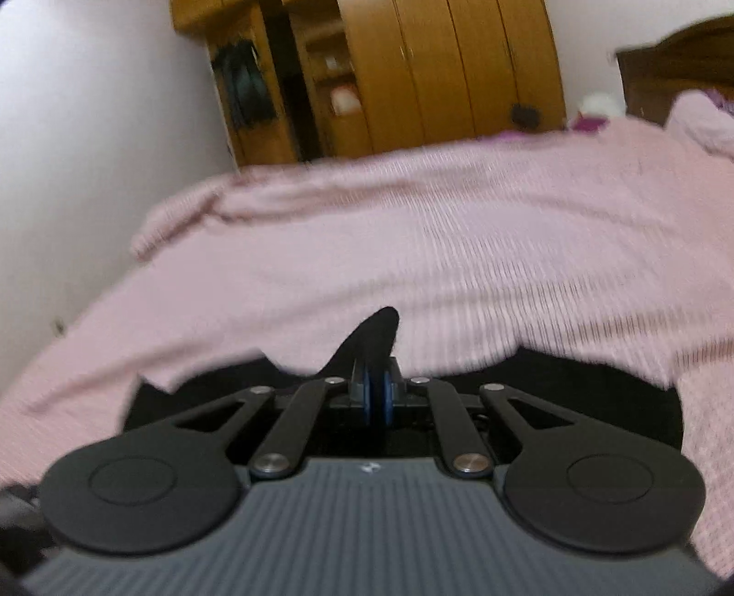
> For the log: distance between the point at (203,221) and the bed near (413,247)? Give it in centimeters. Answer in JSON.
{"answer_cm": 74.4}
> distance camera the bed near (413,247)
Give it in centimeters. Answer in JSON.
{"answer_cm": 51.9}
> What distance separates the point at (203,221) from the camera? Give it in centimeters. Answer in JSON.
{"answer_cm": 95.3}
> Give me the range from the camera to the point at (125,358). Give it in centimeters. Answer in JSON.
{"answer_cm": 37.6}
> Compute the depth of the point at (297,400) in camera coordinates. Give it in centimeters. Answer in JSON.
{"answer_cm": 8.5}
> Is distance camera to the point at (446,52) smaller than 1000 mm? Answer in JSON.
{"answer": false}
